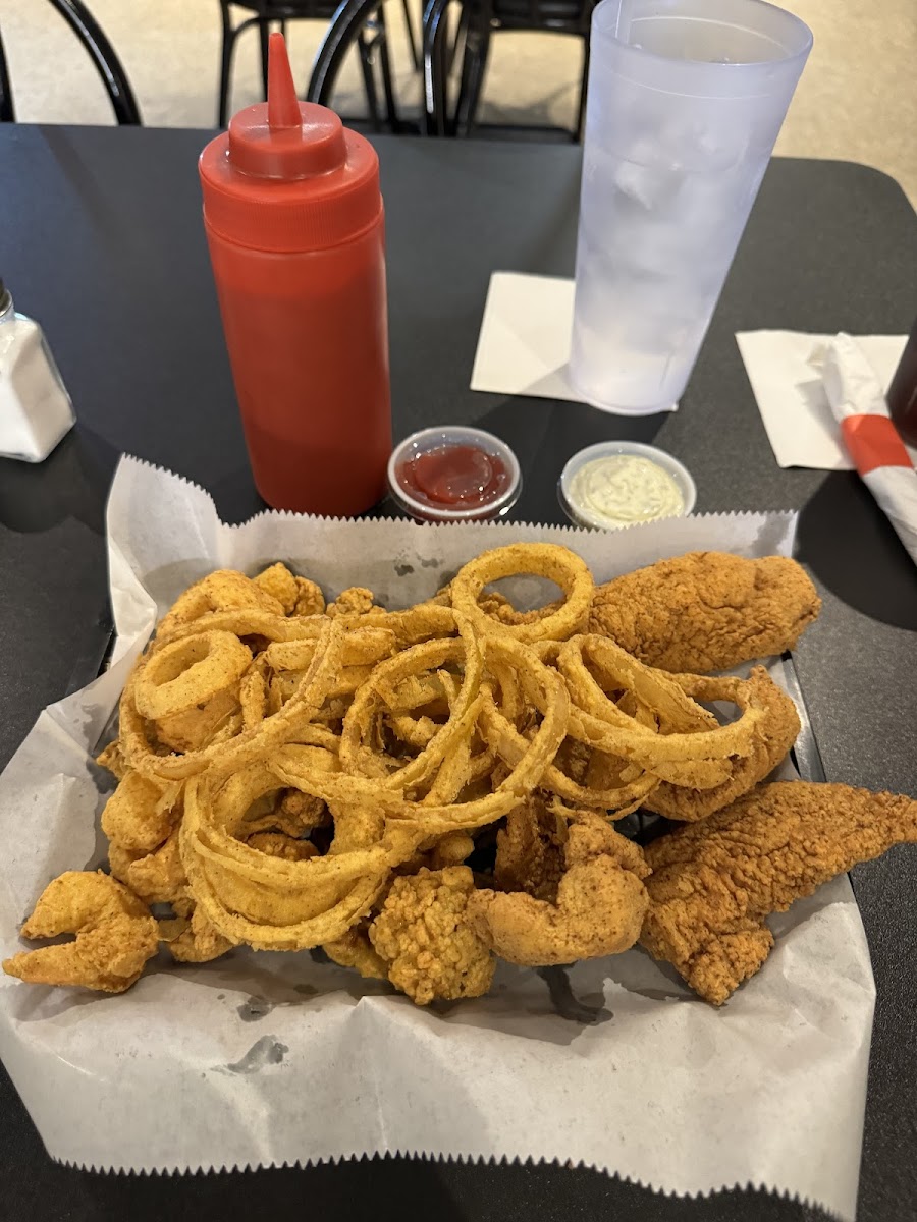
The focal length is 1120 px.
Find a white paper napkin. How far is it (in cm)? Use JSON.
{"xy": [527, 337], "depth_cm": 63.1}
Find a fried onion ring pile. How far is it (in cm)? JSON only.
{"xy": [395, 782], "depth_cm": 38.0}
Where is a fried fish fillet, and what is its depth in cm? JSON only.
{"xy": [707, 610], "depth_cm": 43.6}
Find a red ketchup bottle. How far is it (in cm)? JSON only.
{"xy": [302, 298], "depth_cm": 42.6}
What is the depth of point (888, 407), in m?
0.58
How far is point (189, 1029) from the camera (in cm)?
36.3
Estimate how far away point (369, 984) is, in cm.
39.0
